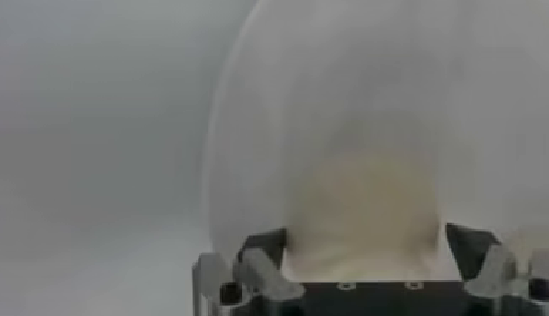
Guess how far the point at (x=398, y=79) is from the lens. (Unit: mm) 240 mm
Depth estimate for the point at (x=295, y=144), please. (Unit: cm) 24.0 cm
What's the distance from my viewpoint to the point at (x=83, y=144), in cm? 24.3 cm
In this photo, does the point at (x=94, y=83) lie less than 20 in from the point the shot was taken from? yes
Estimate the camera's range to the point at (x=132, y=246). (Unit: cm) 24.7 cm
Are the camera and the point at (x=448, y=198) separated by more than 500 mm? no
